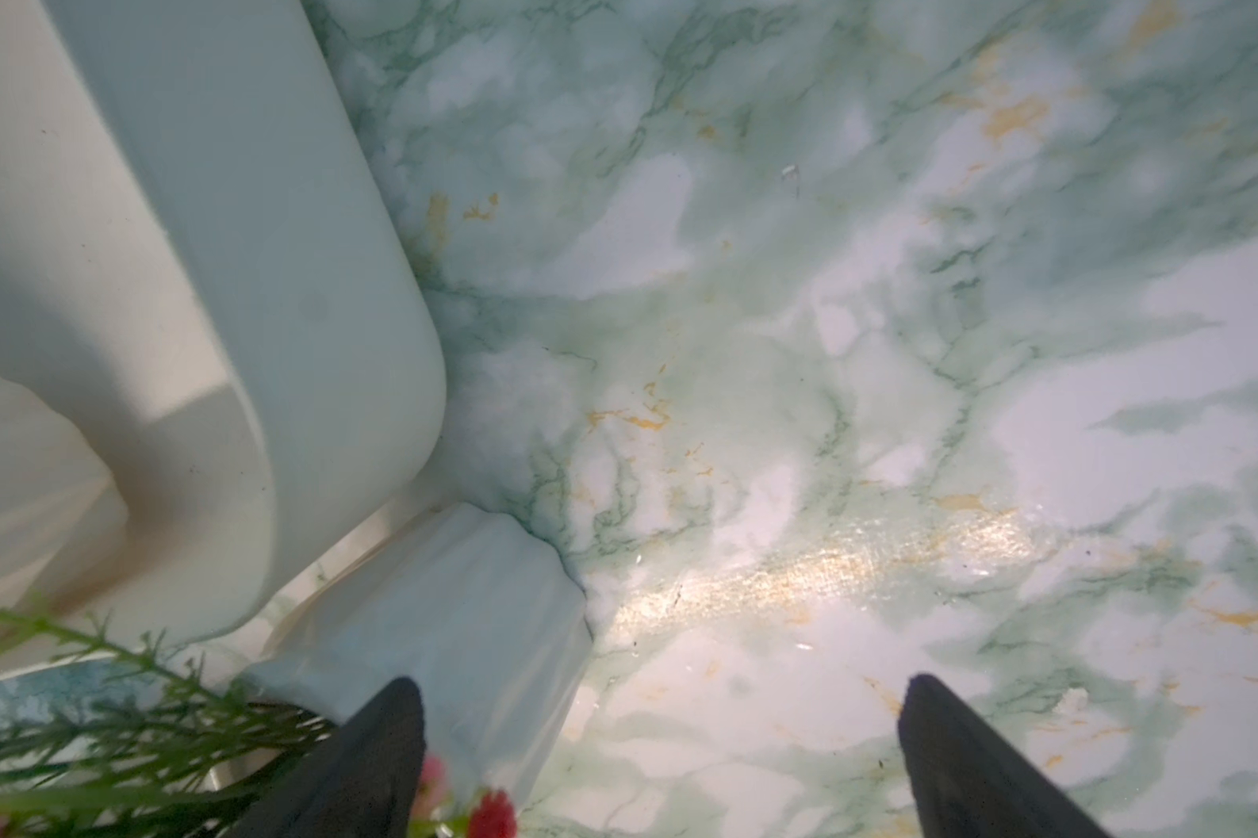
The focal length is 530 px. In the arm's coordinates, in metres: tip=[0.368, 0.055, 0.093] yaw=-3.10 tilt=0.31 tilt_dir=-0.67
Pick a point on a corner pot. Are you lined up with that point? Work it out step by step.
Corner pot: pixel (450, 598)
Going straight down, the gripper lands at: (709, 504)
Gap right in the image ≈ -0.069 m
Gap up in the image ≈ -0.016 m
Image right, in the arm's axes = (cos(yaw), sin(yaw)) = (cos(-3.10), sin(-3.10)) = (-0.999, -0.042)
Image up, in the arm's axes = (-sin(yaw), cos(yaw)) = (0.042, -0.999)
Move = gap right × image right + gap up × image up = -0.069 × (-0.999, -0.042) + (-0.016) × (0.042, -0.999) = (0.068, 0.019) m
New position = tip + move = (0.368, 0.055) + (0.068, 0.019) = (0.436, 0.074) m
Distance to move = √(0.068² + 0.019²) = 0.071 m
Lined up (within 0.02 m)? 0.071 ≥ 0.02, so no
